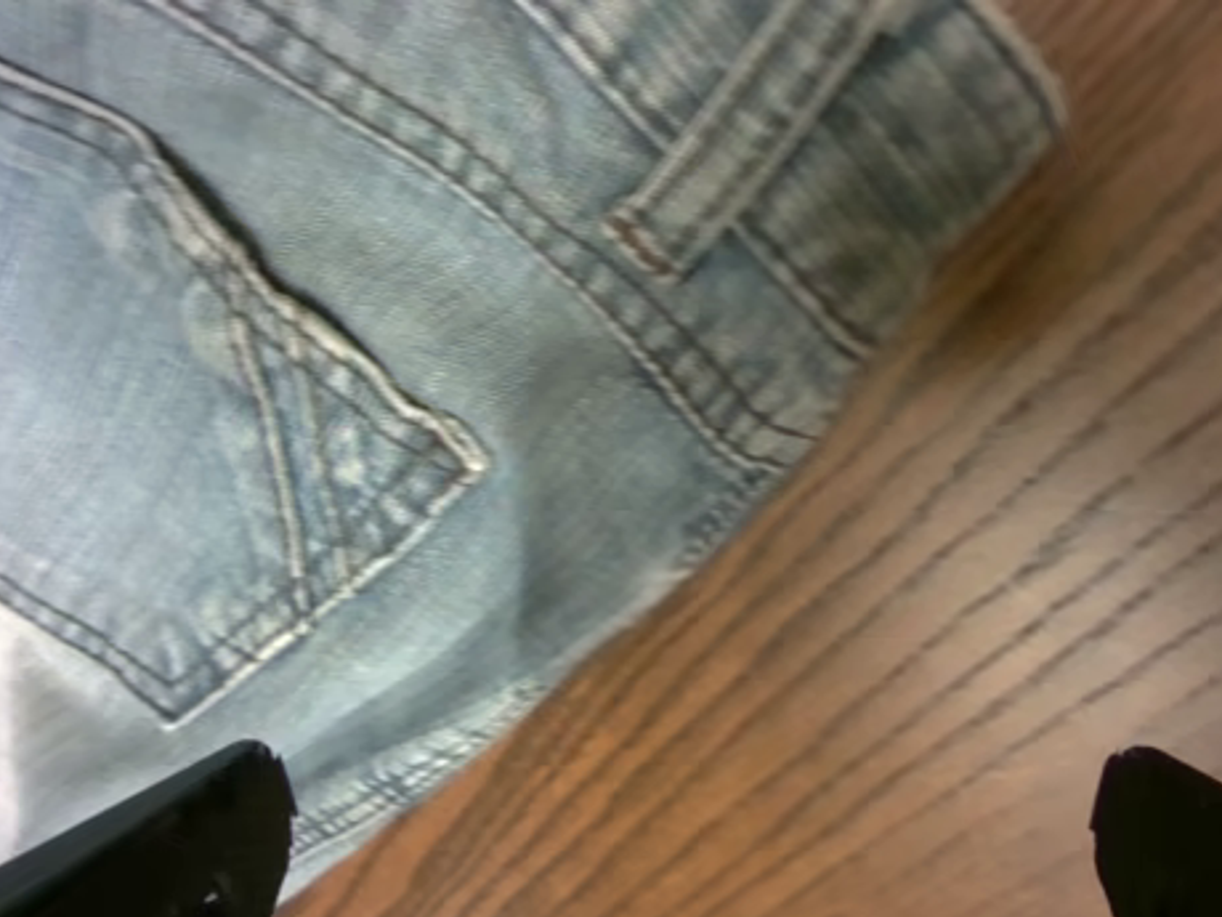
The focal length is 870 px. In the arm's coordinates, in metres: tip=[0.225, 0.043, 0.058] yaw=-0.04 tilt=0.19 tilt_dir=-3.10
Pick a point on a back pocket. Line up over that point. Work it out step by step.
Back pocket: pixel (152, 450)
Spot straight below the gripper: (763, 503)
Error right in the picture: about -0.118 m
Error up in the picture: about 0.004 m
Picture right, in the arm's axes = (cos(yaw), sin(yaw)) = (cos(-0.04), sin(-0.04)) = (0.999, -0.040)
Picture up, in the arm's axes = (-sin(yaw), cos(yaw)) = (0.040, 0.999)
Move = error right * picture right + error up * picture up = -0.118 * (0.999, -0.040) + 0.004 * (0.040, 0.999) = (-0.118, 0.009) m
New position = tip + move = (0.225, 0.043) + (-0.118, 0.009) = (0.107, 0.052) m
Length of the move = sqrt((-0.118)^2 + 0.009^2) = 0.118 m
Lined up before the move (within 0.02 m)? 0.118 >= 0.02, so no
